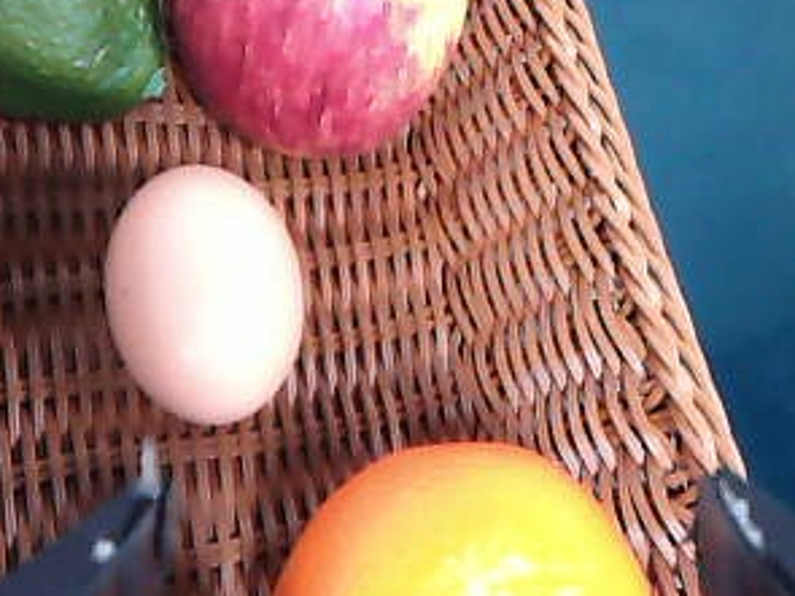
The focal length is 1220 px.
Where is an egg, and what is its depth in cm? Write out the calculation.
Position in the image: (203, 289)
Edge pixels: (203, 165), (203, 424)
Apparent size = 424 − 165 = 259 px
Physical size ≈ 5.8 cm
Distance = focal length × physical size ÷ apparent size = 1220 × 5.8 ÷ 259 = 27.3 cm
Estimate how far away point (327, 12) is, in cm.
27.1
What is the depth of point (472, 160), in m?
0.323
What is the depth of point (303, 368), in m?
0.305
